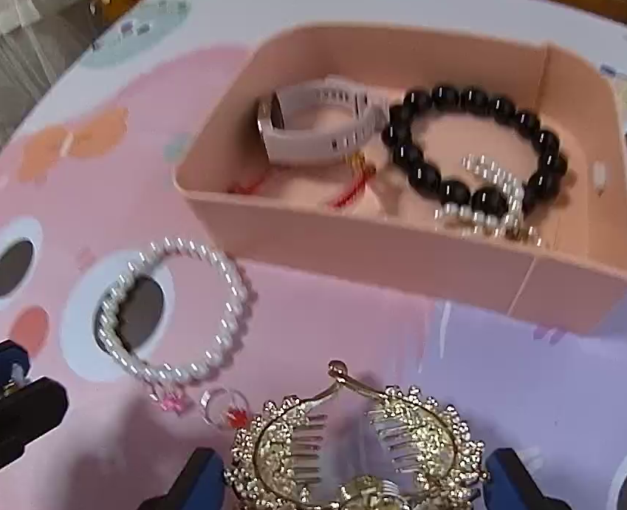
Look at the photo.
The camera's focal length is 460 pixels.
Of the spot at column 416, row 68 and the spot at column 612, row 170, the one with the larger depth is the spot at column 416, row 68.
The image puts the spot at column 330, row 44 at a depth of 23.1 centimetres.
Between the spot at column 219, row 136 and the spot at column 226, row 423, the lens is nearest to the spot at column 226, row 423.
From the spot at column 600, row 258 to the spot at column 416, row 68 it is 13.8 centimetres.
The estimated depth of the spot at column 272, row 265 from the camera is 19.9 centimetres.
